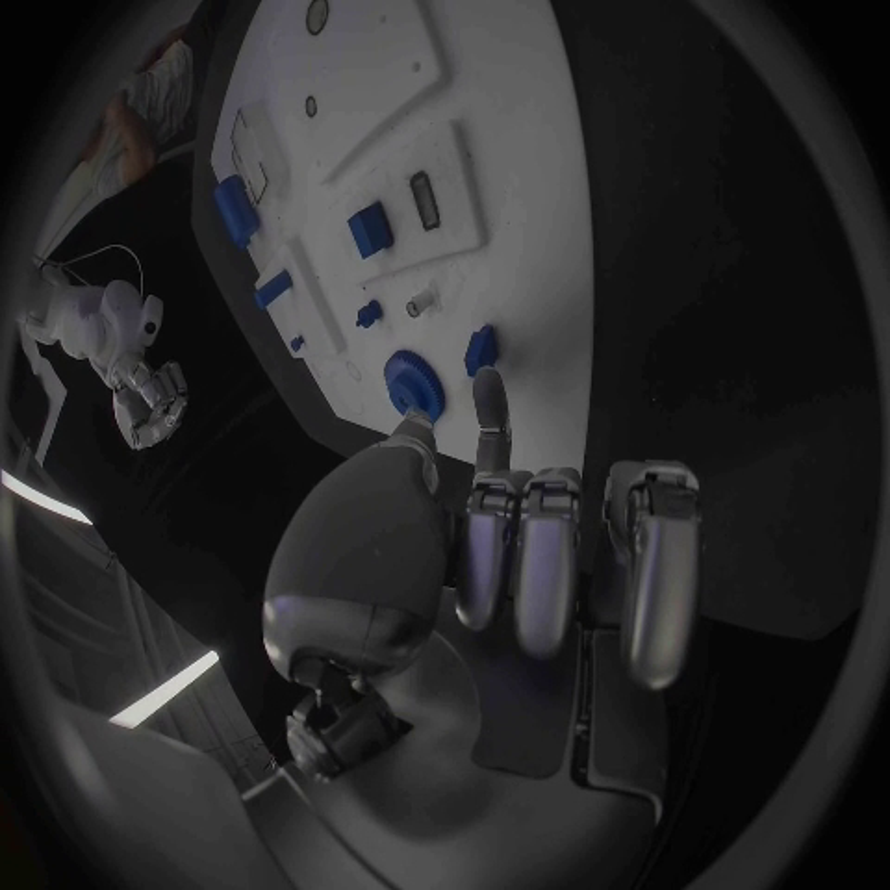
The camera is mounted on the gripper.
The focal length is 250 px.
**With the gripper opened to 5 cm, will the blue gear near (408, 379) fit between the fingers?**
nope

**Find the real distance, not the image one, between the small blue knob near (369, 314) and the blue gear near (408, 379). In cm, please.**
About 5.3 cm, straight-line.

